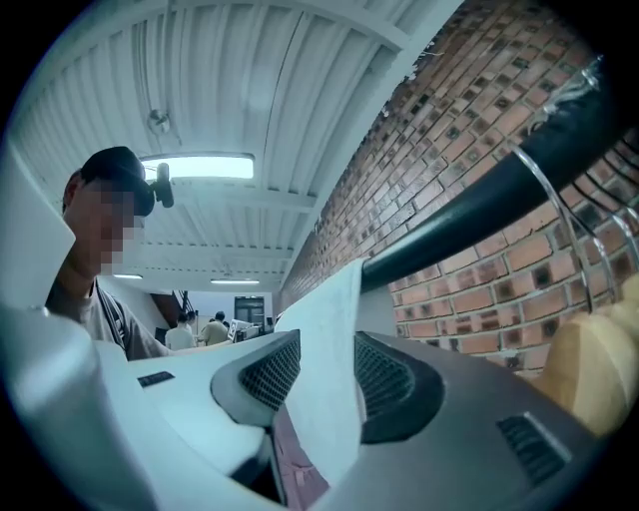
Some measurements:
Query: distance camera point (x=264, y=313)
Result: 5.38 metres
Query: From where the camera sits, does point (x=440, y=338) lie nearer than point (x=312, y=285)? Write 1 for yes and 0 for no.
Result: 1
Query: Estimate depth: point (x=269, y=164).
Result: 1.29 metres
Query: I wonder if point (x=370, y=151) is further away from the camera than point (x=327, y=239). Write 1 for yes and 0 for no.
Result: 0
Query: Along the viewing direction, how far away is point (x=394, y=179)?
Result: 0.57 metres
